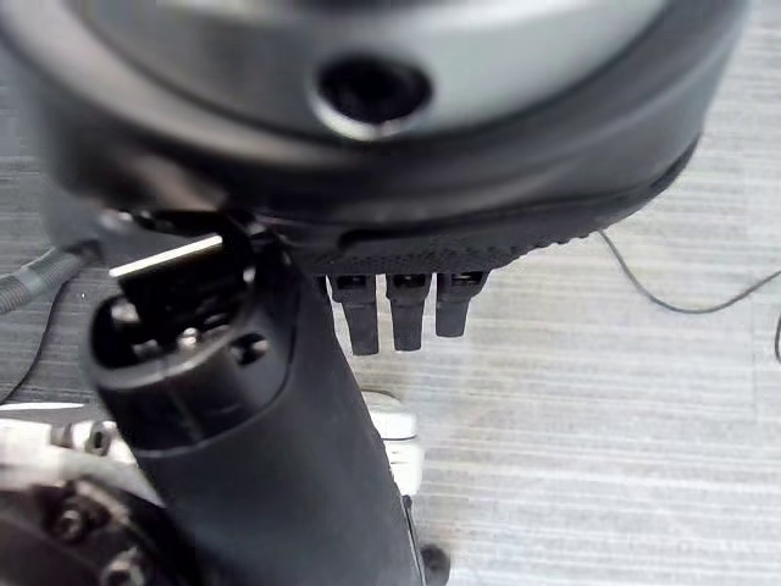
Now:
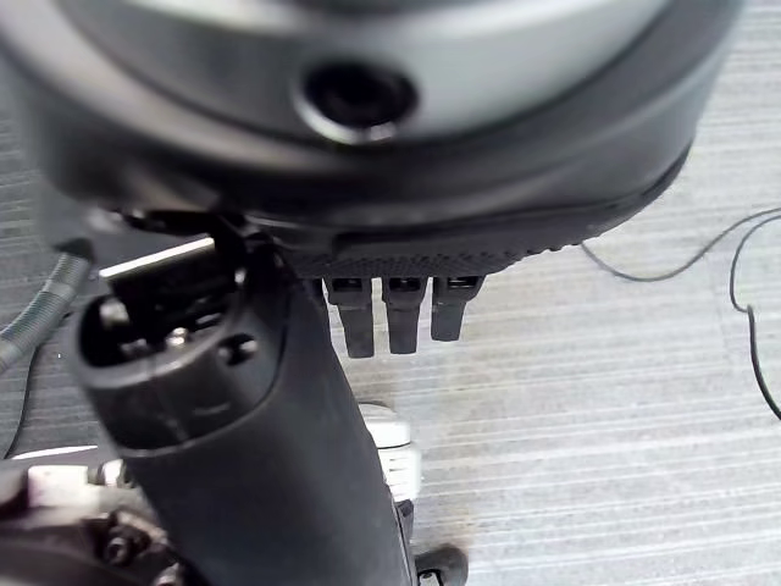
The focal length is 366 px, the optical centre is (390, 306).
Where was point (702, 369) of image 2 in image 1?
[726, 413]
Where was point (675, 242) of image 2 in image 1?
[721, 276]
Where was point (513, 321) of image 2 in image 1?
[536, 333]
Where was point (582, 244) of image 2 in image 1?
[623, 264]
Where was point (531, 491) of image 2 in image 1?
[526, 508]
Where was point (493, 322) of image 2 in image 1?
[515, 331]
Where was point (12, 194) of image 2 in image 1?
hidden
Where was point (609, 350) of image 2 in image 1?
[632, 379]
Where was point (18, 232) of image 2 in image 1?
hidden
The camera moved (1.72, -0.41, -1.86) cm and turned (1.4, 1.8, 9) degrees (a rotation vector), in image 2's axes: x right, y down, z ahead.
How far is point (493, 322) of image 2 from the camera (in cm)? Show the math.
In image 1: (515, 331)
Lens distortion: small
Corrected for the turn = (515, 331) rotated by (-1.4, -1.8, -9) degrees = (506, 321)
Parallax in x = 506 - 493 = 13 px
Pixels from centre = 506 - 390 = 116 px
Depth = (focal length * move right - pixels from centre * move ahead) / parallax = (366 * 1.72 - 116 * (-1.86)) / 13 = (629.52 - (-215.76)) / 13 = 845.28 / 13 = 65.0 cm
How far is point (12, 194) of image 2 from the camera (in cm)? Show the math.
In image 1: hidden, so can't triangulate
Depth ~ 75.2 cm
